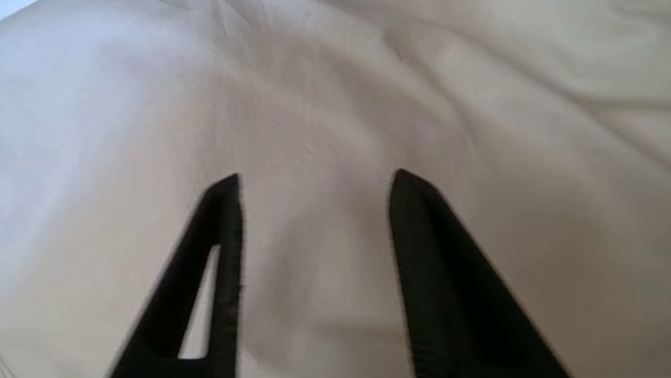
estimated depth of the surface at x=587, y=114 ... 211 mm.
distance from camera to the surface at x=649, y=18 ... 220 mm.
camera-to-surface at x=63, y=22 distance ... 214 mm.
the surface at x=179, y=11 camera distance ... 211 mm.
the surface at x=148, y=65 ↔ the surface at x=649, y=18 distance ... 181 mm.
distance from the surface at x=63, y=22 to the surface at x=179, y=11 ... 47 mm.
